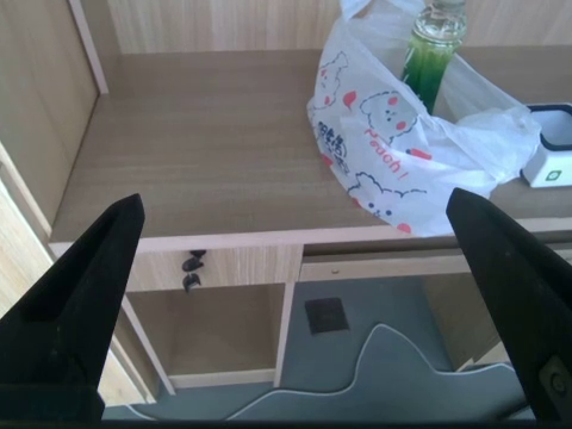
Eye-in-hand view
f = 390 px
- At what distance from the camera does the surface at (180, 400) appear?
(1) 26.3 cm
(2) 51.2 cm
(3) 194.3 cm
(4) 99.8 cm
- 4
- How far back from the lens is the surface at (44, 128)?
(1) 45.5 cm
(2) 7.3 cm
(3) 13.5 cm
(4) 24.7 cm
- 1
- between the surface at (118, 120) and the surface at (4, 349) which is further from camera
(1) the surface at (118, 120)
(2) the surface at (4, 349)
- 1
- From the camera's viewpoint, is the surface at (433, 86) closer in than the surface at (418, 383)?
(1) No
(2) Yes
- 2
